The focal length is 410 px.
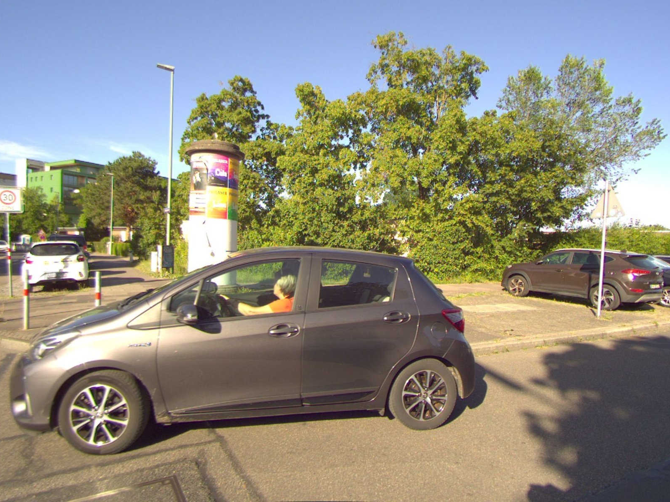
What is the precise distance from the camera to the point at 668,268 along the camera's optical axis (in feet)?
43.5

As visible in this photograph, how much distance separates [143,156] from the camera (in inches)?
2117

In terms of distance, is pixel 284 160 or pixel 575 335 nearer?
pixel 575 335

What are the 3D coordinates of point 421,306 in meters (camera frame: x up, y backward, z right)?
(-0.45, -3.49, 0.73)

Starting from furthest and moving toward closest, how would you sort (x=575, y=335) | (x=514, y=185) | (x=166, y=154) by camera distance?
1. (x=514, y=185)
2. (x=166, y=154)
3. (x=575, y=335)

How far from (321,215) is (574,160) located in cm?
1053

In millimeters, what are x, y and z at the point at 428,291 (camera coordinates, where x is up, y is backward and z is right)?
(-333, -3531, 794)

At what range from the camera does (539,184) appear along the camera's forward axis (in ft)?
61.0

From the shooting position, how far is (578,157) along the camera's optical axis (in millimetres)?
17018

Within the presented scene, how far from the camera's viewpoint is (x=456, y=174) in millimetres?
18089

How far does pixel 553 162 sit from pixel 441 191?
30.4 feet

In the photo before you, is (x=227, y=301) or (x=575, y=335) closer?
(x=227, y=301)

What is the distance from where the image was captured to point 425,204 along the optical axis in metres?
17.5

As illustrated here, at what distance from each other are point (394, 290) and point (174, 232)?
22260 mm

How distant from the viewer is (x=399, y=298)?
158 inches

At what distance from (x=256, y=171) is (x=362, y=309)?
630 inches

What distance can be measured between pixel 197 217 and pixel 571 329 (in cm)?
924

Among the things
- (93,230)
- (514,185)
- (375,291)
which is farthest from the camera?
(93,230)

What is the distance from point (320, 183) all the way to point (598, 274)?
1203 centimetres

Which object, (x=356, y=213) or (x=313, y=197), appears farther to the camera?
(x=313, y=197)

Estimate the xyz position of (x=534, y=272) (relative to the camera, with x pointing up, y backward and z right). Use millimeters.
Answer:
(-650, -13409, 6409)

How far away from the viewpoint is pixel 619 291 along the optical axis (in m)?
11.3

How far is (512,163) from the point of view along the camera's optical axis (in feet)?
64.6
